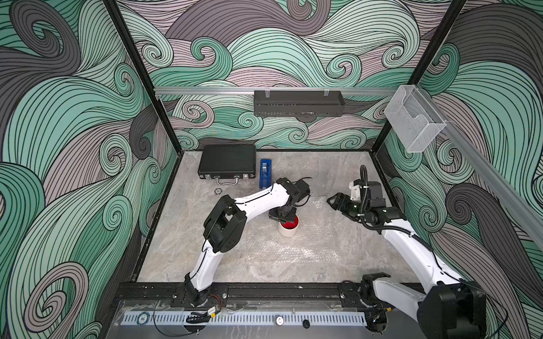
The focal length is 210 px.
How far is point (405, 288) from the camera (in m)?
0.551
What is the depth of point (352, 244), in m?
0.875
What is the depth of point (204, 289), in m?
0.638
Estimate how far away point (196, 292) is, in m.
0.625
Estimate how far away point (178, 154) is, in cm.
127.2
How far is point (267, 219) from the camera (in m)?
0.949
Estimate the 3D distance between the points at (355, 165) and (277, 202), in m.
0.726
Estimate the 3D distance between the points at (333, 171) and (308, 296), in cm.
63.3
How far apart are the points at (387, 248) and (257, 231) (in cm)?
55.4
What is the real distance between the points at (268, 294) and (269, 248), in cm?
16.6
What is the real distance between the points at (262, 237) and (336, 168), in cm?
56.5
